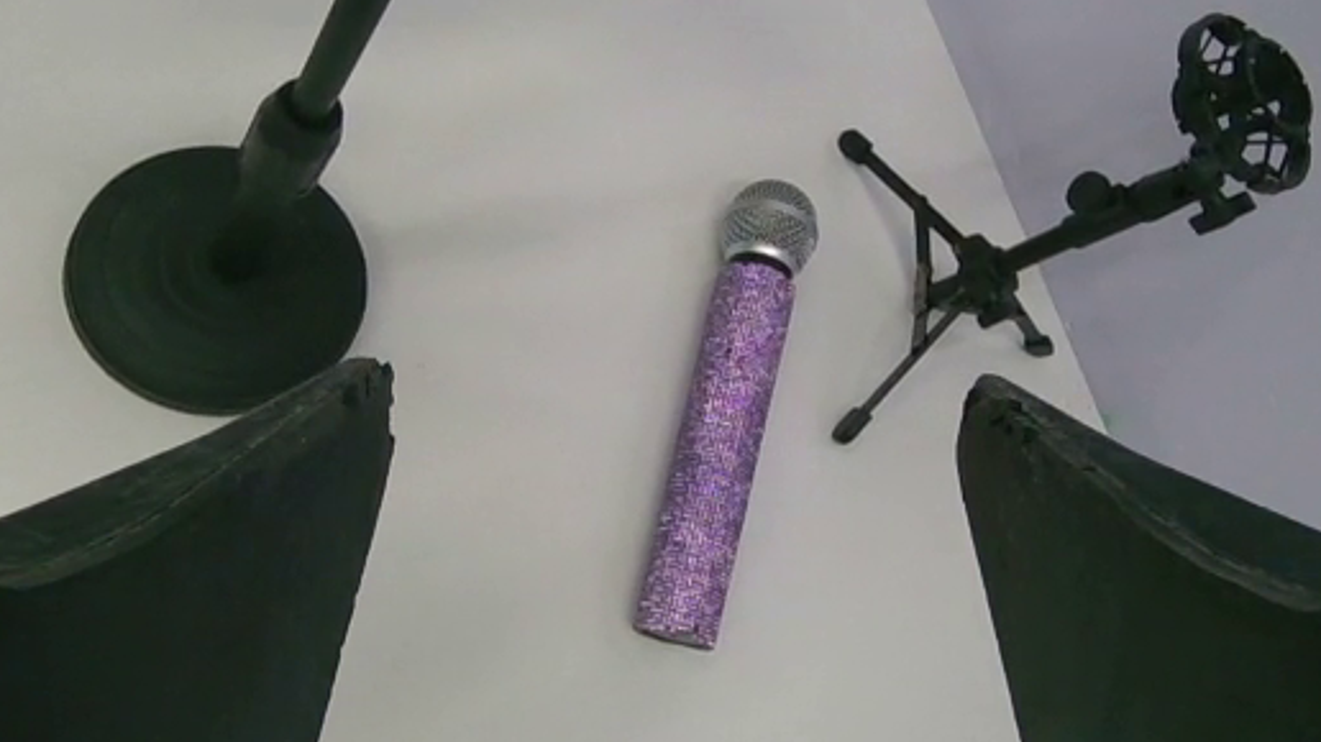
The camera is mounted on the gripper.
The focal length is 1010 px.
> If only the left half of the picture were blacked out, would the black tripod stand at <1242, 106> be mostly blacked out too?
no
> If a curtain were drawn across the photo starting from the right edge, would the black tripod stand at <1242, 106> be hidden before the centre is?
yes
